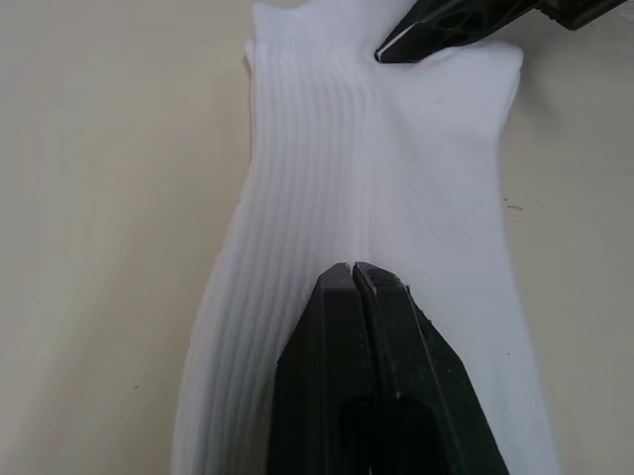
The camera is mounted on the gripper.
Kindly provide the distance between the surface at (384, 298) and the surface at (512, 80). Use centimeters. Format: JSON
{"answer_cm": 12.0}
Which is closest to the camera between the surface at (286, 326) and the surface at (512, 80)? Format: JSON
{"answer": "surface at (286, 326)"}
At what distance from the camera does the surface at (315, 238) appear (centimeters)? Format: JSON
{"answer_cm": 9.9}
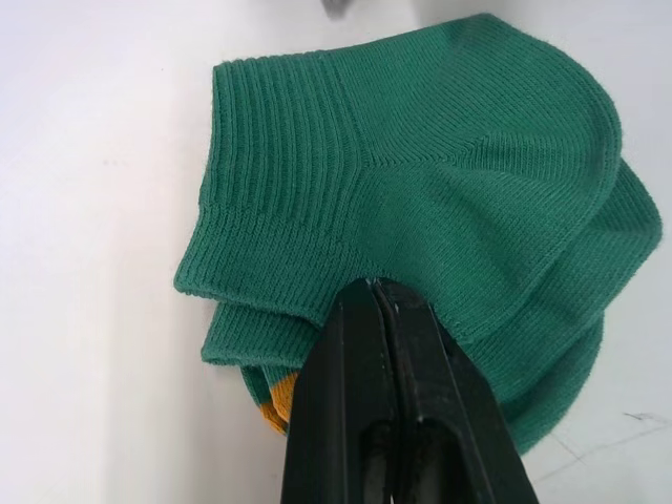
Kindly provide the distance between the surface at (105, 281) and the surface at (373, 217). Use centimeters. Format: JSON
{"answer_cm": 9.0}
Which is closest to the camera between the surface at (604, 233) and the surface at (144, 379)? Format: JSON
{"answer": "surface at (604, 233)"}
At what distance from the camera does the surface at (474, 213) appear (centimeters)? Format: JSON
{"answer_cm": 9.6}
